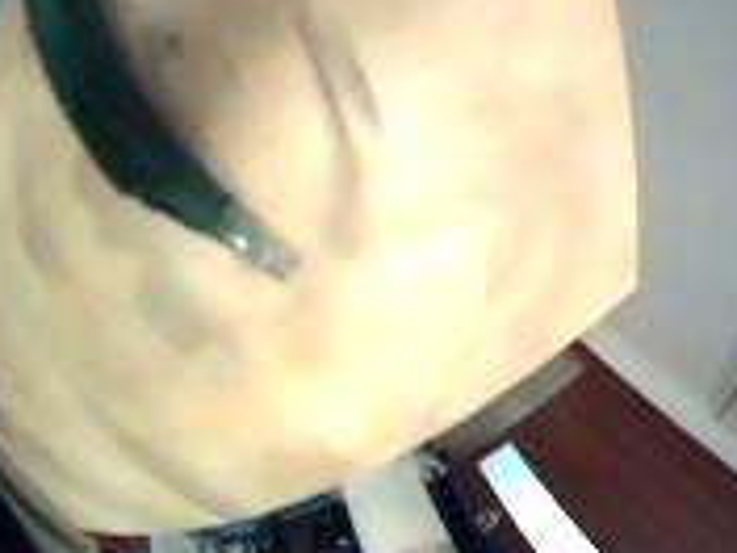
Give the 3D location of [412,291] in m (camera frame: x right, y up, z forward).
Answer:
(0.027, -0.010, 0.202)

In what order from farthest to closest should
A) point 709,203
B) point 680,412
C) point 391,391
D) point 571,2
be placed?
point 680,412, point 709,203, point 391,391, point 571,2

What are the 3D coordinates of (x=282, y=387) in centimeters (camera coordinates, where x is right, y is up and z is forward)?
(-6.2, -7.7, 22.5)

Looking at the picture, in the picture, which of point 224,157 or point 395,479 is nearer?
point 224,157

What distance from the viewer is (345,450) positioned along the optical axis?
0.280 m

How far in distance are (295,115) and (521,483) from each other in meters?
1.669

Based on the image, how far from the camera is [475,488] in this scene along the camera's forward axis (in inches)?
54.17

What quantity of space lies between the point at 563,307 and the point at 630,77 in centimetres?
64.4

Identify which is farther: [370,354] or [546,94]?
[370,354]

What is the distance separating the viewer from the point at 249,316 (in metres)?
0.192

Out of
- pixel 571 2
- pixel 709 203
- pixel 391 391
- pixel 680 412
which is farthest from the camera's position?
pixel 680 412

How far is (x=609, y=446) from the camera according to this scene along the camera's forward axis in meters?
1.117

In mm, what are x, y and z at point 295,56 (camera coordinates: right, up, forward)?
(-40, 94, 124)

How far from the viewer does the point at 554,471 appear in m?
1.216

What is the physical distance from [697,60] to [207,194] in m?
0.756

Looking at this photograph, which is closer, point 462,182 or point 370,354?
point 462,182

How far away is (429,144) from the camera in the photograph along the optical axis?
15.4 centimetres

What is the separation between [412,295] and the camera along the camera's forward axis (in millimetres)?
204

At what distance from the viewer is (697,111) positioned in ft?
1.076

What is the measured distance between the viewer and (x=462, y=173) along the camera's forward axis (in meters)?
0.166

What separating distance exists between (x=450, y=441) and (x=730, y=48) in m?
1.881

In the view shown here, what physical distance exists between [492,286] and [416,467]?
0.298 metres

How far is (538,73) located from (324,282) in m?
0.176
